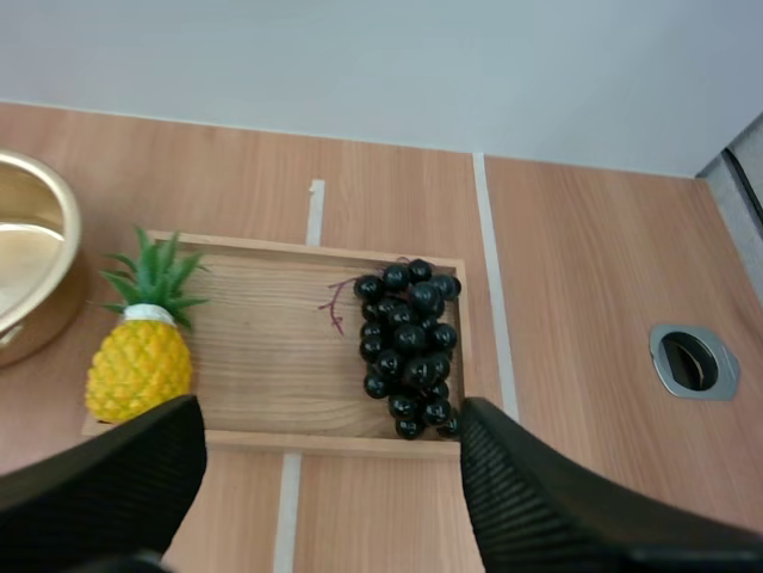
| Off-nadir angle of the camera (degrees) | 30° |
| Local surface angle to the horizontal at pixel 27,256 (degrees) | 11° |
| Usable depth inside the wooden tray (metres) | 0.016 m |
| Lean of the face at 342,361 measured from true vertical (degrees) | 89° |
